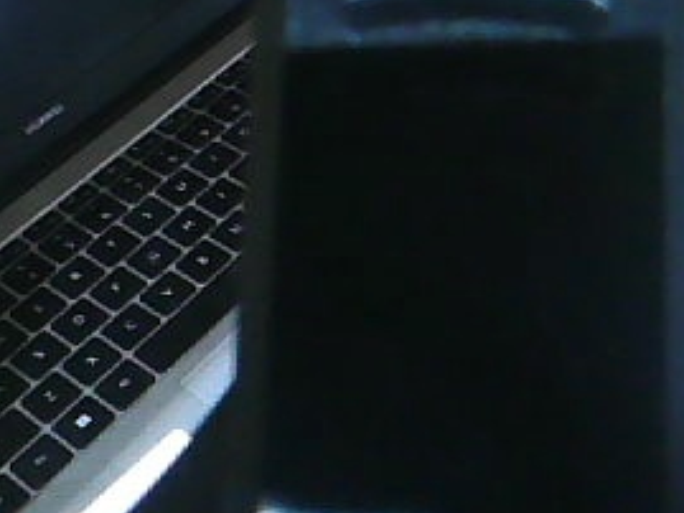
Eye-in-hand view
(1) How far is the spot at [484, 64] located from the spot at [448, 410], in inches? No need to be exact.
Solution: From the spot at [484, 64] to the spot at [448, 410] it is 1 in.
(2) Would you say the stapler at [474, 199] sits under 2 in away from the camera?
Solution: nope
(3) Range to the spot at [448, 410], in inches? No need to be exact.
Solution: In this image, the depth of the spot at [448, 410] is roughly 4 in.
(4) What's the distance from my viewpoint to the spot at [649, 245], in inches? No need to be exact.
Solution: The spot at [649, 245] appears at a camera distance of 4 in.
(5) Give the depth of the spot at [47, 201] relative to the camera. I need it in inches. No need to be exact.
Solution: The image puts the spot at [47, 201] at a depth of 22 in.
